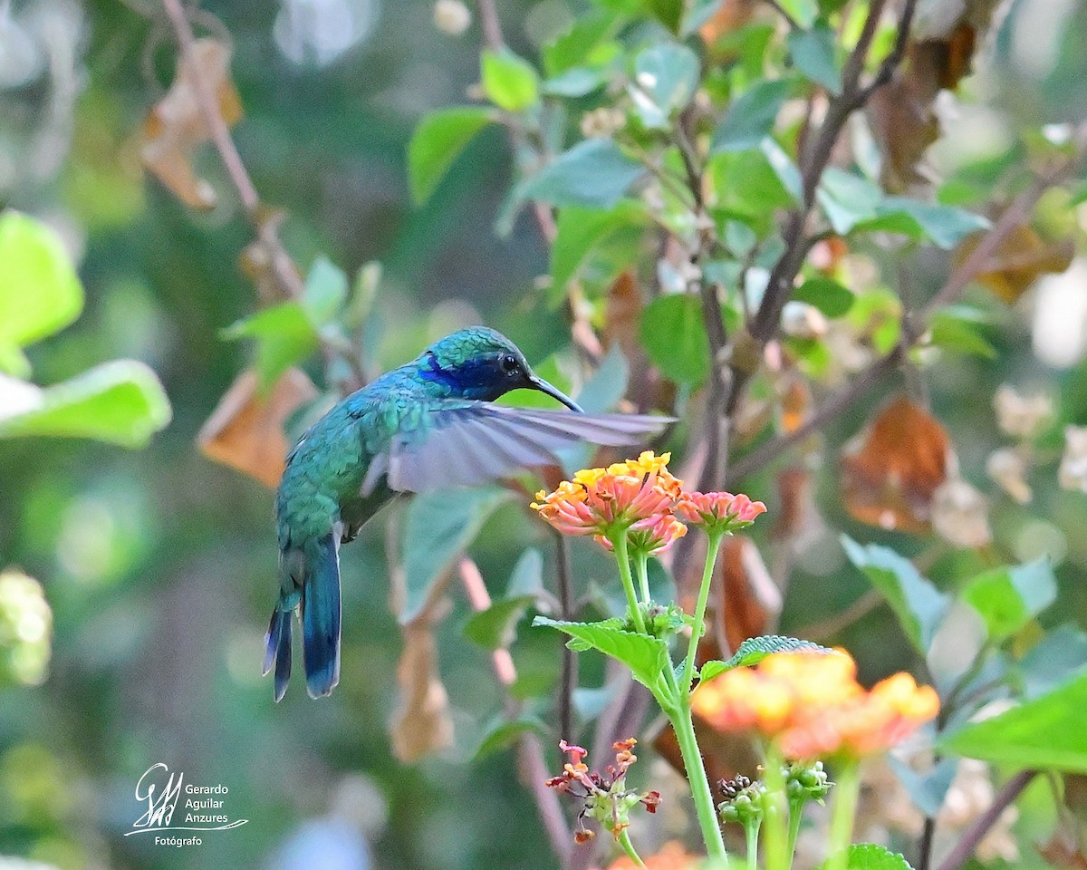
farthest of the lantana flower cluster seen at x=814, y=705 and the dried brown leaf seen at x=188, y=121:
The dried brown leaf
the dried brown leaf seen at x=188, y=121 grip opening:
1 in
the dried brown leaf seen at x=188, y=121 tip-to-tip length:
2 in
